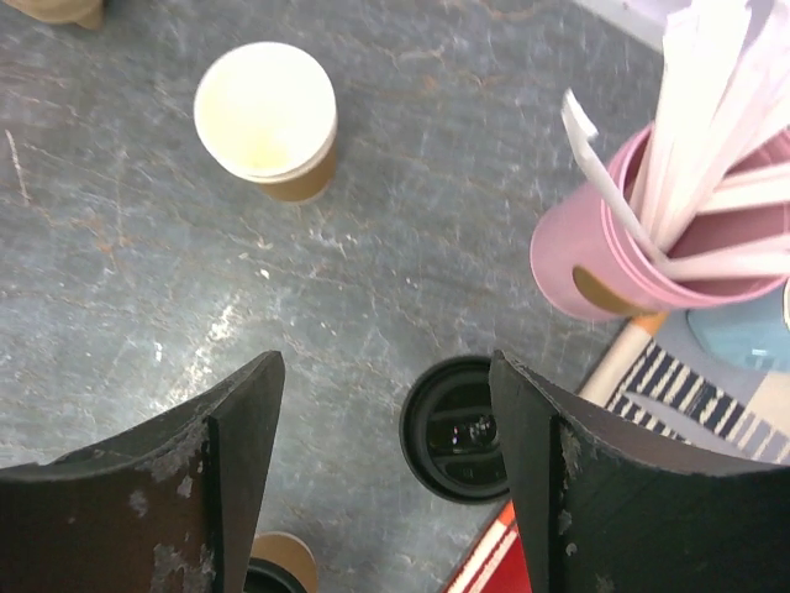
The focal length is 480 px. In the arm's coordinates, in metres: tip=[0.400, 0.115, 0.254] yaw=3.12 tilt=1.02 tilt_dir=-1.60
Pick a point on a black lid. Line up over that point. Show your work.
Black lid: pixel (448, 426)
Going straight down, the gripper lands at: (386, 370)
Gap right in the image ≈ 0.036 m
Gap up in the image ≈ -0.033 m
Image right, in the arm's axes = (cos(yaw), sin(yaw)) = (cos(3.12), sin(3.12)) = (-1.000, 0.022)
Image up, in the arm's axes = (-sin(yaw), cos(yaw)) = (-0.022, -1.000)
Move = gap right * image right + gap up * image up = 0.036 * (-1.000, 0.022) + (-0.033) * (-0.022, -1.000) = (-0.035, 0.034) m
Target = tip + move = (0.400, 0.115) + (-0.035, 0.034) = (0.365, 0.149) m
Length of the move = sqrt((-0.035)^2 + 0.034^2) = 0.049 m
Already lined up (within 0.02 m)? 0.049 >= 0.02, so no
